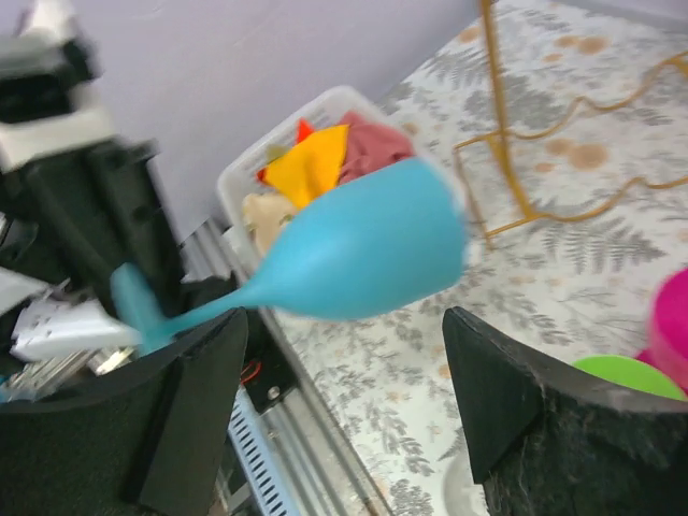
Forward gap along the gripper's pointing direction between gripper tips and the red cloth seen at (376, 145)? Give it in centimeters. Round it.
Answer:
40
does the pink cup seen at (668, 332) fall within 17 cm of gripper tips
Write 1 for yes and 0 for no.
Answer:
0
How far in the gripper's pointing direction does the green bowl seen at (627, 371) lie beyond the fingertips? Give it in centimeters. Round it.
Answer:
4
Left or right of the claw is the red cloth seen at (376, 145)?
Answer:
right
Does reaching the green bowl seen at (627, 371) mean moving the hand left or right?
Answer:
right
